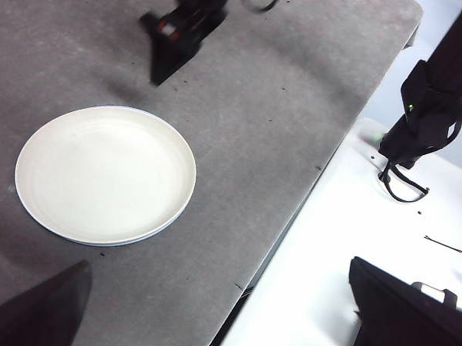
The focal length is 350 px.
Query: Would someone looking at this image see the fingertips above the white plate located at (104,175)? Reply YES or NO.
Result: NO
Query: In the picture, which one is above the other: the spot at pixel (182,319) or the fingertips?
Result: the fingertips
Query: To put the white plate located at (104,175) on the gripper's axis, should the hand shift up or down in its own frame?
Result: down
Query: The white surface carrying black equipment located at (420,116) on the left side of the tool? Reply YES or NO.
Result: NO
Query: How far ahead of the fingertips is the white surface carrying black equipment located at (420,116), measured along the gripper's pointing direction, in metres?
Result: roughly 0.347 m
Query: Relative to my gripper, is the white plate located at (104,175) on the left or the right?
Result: left
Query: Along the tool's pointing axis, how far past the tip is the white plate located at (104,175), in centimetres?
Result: roughly 31.0 cm
